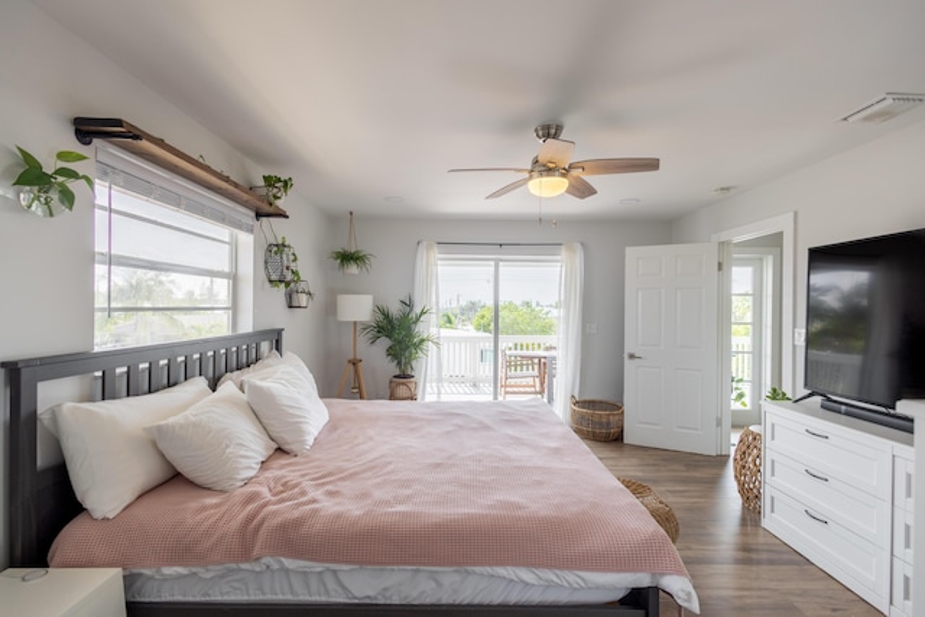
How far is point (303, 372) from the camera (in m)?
2.938
